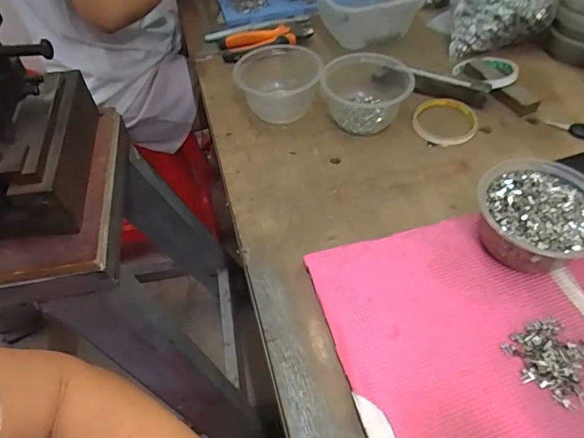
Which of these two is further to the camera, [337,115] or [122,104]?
[122,104]

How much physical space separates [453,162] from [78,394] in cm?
45.9

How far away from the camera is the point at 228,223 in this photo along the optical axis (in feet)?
4.581

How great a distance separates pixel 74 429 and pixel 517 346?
35.2 cm

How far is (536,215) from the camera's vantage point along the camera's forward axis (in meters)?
0.391

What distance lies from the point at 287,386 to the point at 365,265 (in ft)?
0.453

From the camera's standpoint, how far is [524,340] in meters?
0.372

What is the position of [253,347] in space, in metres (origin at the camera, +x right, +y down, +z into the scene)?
(-0.095, 0.319, 1.070)

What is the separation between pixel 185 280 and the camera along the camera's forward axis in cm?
121.3

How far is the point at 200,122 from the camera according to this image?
960mm

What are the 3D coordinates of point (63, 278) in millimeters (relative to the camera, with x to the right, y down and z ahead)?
(-270, 71, 512)

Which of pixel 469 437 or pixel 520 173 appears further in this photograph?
pixel 520 173

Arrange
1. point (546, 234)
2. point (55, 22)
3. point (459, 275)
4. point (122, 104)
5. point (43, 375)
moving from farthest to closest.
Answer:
point (122, 104)
point (55, 22)
point (459, 275)
point (546, 234)
point (43, 375)

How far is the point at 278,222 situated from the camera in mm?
476

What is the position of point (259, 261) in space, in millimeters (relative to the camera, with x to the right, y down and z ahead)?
(-34, 44, 453)

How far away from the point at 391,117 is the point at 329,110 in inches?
3.25

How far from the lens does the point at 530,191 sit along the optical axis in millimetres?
404

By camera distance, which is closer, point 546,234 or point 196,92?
point 546,234

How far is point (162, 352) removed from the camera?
67.7 centimetres

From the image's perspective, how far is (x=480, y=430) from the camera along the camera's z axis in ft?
1.097

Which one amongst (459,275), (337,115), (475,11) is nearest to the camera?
(459,275)

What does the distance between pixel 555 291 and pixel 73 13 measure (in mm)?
821

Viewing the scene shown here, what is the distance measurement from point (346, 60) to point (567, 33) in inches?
13.16
